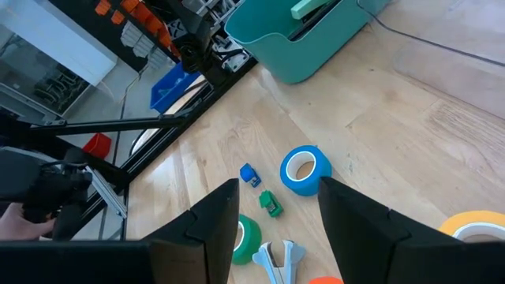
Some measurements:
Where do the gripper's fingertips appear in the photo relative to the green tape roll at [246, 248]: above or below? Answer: above
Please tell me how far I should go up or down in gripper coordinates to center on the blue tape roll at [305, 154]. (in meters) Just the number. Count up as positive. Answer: -0.074
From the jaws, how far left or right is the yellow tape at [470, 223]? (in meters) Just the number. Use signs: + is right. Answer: 0.158
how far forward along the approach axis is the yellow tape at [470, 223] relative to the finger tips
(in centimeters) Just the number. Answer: 6.7
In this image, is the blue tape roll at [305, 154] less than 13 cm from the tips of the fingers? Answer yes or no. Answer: no
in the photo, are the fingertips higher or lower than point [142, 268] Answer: higher
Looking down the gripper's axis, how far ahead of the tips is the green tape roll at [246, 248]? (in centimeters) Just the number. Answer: 15.3
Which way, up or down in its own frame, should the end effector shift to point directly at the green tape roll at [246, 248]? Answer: down
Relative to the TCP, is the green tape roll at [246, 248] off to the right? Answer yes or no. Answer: no
